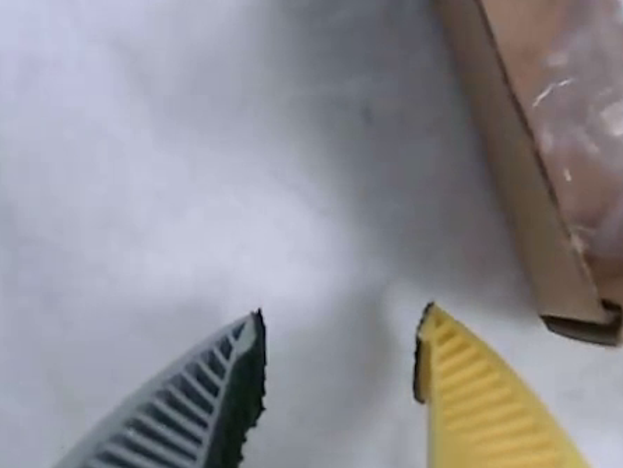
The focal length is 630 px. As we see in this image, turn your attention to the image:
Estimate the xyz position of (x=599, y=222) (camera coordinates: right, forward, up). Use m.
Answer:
(0.069, 0.152, 0.003)

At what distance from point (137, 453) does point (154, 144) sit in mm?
96

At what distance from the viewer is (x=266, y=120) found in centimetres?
16.6

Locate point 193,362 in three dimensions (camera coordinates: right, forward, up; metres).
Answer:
(-0.021, 0.111, -0.023)

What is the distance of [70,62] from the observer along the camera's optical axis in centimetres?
17.6

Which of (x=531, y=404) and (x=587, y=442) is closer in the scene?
(x=531, y=404)

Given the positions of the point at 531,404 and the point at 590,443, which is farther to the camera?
the point at 590,443

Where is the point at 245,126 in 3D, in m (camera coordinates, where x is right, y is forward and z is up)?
(-0.018, 0.166, 0.028)

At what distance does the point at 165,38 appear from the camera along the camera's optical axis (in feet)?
0.57

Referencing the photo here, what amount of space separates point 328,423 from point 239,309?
35mm

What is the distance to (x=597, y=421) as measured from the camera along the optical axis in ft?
0.47

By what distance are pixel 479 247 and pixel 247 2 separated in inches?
3.57

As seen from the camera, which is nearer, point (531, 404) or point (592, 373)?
point (531, 404)

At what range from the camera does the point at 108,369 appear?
0.16 metres

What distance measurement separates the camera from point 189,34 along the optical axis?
0.17 meters

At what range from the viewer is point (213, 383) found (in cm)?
10.8

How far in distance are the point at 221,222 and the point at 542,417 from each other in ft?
0.30

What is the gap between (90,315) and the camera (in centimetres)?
16.3

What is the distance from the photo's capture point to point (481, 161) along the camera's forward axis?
0.16 metres

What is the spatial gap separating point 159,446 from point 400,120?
101 mm

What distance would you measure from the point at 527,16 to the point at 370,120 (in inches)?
1.82
